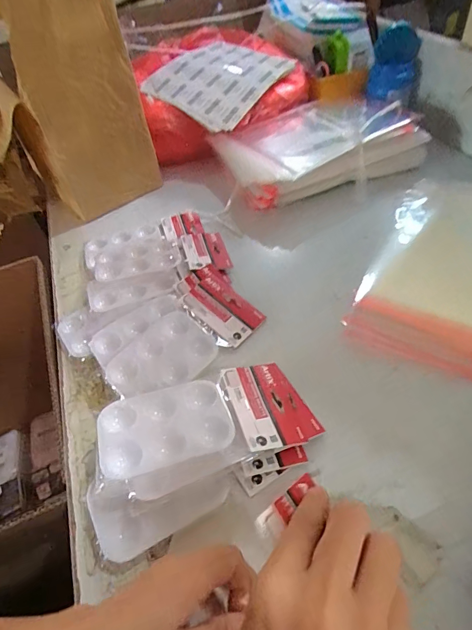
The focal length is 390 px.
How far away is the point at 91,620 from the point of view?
0.839 feet

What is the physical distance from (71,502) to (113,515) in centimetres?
6.6

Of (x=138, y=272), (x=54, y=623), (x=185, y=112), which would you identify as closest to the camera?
(x=54, y=623)

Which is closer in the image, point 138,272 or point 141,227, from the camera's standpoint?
point 138,272

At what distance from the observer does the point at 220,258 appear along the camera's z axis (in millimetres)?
592

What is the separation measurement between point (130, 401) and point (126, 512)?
0.335 feet

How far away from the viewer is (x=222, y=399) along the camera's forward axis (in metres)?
0.399

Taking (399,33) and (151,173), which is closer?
(399,33)

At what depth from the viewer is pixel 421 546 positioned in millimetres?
330

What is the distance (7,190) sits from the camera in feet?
2.318

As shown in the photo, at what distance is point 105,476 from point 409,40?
0.857m

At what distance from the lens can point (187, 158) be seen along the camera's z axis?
820 millimetres

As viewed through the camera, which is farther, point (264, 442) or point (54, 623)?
point (264, 442)

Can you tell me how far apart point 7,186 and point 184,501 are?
0.638 metres

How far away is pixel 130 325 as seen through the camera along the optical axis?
1.629ft

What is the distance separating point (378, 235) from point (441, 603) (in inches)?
17.50

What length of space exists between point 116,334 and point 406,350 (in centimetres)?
35.0

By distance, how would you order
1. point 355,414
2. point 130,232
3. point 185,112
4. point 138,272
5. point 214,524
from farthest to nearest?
point 185,112 > point 130,232 > point 138,272 > point 355,414 > point 214,524

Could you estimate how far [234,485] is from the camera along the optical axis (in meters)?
0.370

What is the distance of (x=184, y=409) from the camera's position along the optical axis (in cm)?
39.3

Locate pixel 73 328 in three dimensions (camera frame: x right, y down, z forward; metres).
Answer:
(-0.218, 0.018, 0.527)

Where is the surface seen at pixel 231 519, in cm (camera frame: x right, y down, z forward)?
(-0.5, 19.3, 37.0)

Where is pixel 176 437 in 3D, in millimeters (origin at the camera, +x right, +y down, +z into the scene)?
(-56, 116, 369)
